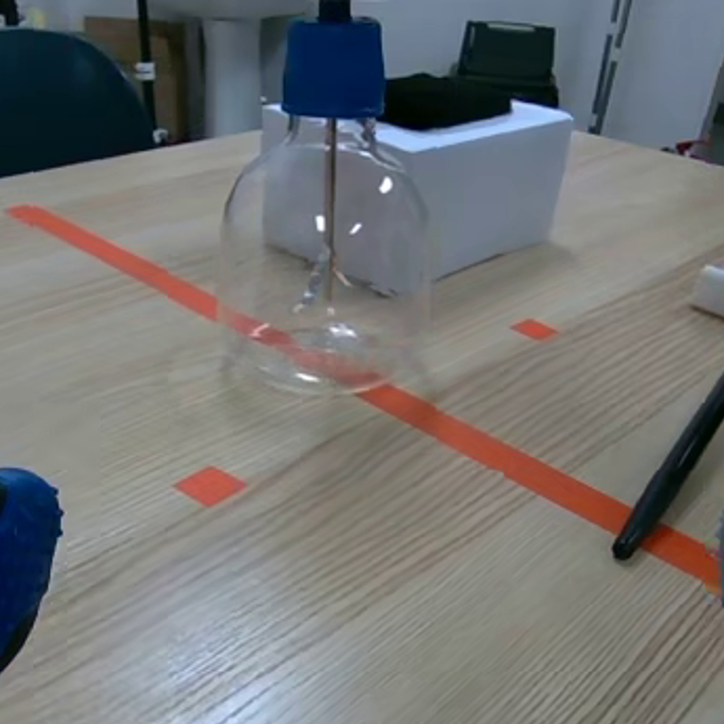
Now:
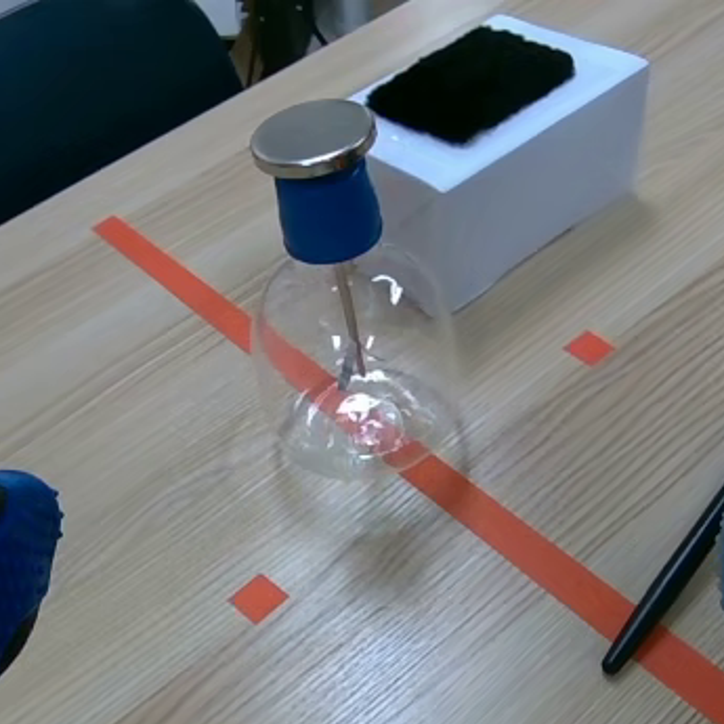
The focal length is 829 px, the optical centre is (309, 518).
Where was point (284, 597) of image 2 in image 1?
[241, 486]
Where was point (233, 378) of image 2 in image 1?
[170, 320]
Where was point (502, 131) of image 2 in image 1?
[456, 130]
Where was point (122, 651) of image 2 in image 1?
hidden
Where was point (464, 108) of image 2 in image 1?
[424, 107]
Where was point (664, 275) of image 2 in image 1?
[590, 292]
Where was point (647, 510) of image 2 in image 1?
[622, 440]
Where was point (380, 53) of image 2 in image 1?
hidden
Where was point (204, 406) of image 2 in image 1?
[137, 336]
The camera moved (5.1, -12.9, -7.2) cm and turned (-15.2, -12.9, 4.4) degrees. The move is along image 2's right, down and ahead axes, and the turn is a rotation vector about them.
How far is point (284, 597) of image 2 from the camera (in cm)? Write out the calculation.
In image 1: (241, 486)
Lens distortion: small
With the camera's turn undone = (241, 486) rotated by (15.2, 12.9, -4.4) degrees = (420, 255)
Parallax in y = 255 - 597 = -342 px
Pixels from centre = 255 - 518 = -263 px
Depth = (focal length * move down - pixels from centre * move ahead) / parallax = (829 * (-12.9) - (-263) * (-7.2)) / (-342) = (-10694.1 - 1893.6) / (-342) = -12587.7 / (-342) = 36.8 cm
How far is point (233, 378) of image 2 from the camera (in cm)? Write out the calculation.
In image 1: (170, 320)
Lens distortion: small
With the camera's turn undone = (170, 320) rotated by (15.2, 12.9, -4.4) degrees = (329, 75)
Parallax in y = 75 - 378 = -303 px
Pixels from centre = 75 - 518 = -443 px
Depth = (focal length * move down - pixels from centre * move ahead) / parallax = (829 * (-12.9) - (-443) * (-7.2)) / (-303) = (-10694.1 - 3189.6) / (-303) = -13883.7 / (-303) = 45.8 cm
